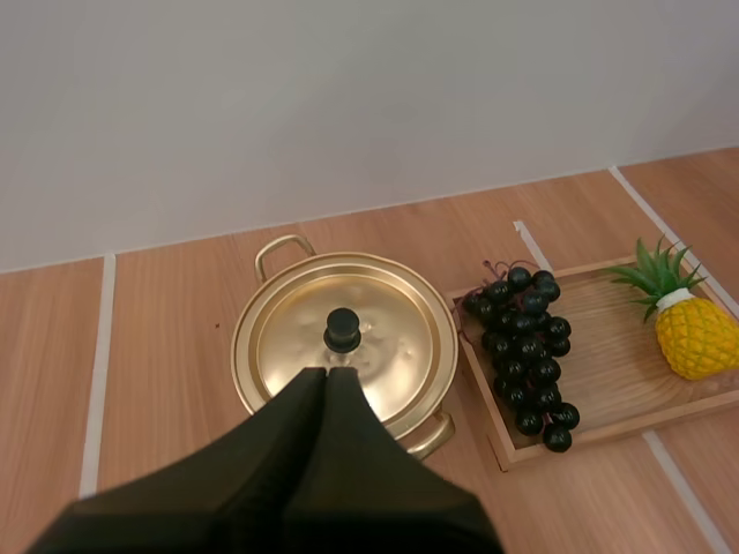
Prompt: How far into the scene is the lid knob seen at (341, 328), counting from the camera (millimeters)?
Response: 316mm

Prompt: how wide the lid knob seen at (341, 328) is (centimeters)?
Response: 2.4cm

